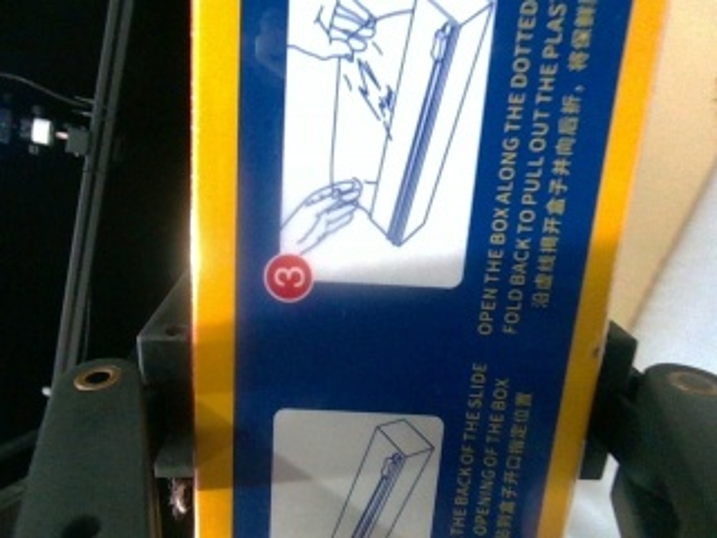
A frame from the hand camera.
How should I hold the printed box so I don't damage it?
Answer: Grip it gently by its two long sides, without squeezing hard enough to crush it.
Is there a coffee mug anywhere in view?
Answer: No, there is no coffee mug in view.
Tell me the distance from the viewpoint to pixel (x=686, y=254). Roughly is fine. Reply in plain English.
Answer: Pixel (x=686, y=254) sits about 28 centimeters away.
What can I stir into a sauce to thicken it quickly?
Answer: A cornstarch and cold water slurry.
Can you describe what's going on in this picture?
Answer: A blue box with yellow edges is held up close between two black gripper fingers. Its face has line drawings and instructions in English and Chinese. Behind it, the left side is dark with a thin rail, while the right side shows pale tan and white surfaces.
